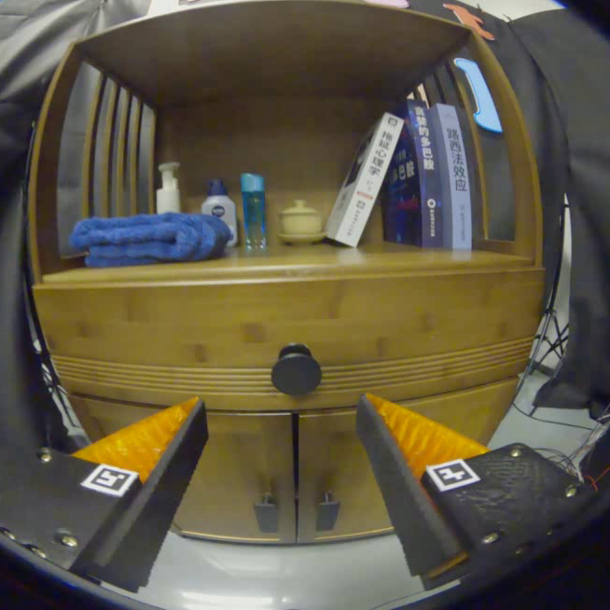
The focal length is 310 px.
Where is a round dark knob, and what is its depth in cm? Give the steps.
Location: (296, 368)
Opposite edges: (272, 369), (320, 369)
Size in the image = 320 - 272 = 48 px
Physical size ≈ 3.8 cm
Distance from the camera = focal length · physical size / size in the image = 310 · 3.8 / 48 = 24.5 cm
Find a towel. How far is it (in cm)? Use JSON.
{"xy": [167, 238], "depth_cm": 30.4}
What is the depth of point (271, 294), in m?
0.247
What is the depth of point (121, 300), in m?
0.247
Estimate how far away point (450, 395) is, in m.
0.271
